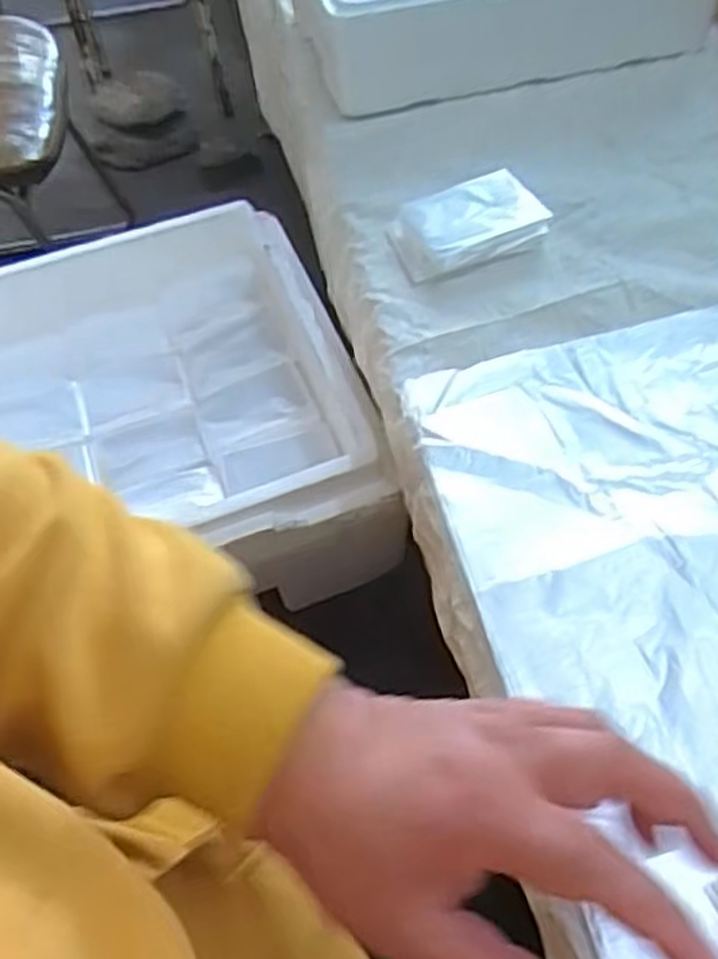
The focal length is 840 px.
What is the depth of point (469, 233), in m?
0.551
